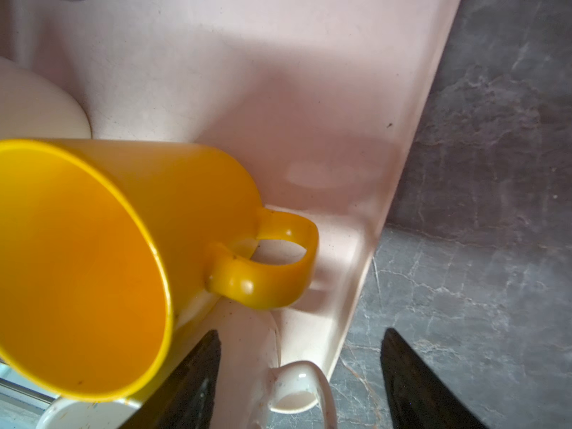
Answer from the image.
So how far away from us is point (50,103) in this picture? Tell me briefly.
Somewhere near 14.9cm.

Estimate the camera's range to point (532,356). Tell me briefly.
That's 15.1cm.

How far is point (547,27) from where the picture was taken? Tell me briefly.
The camera is 11.2cm from point (547,27).

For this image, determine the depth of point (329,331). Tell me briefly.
17.2cm from the camera.

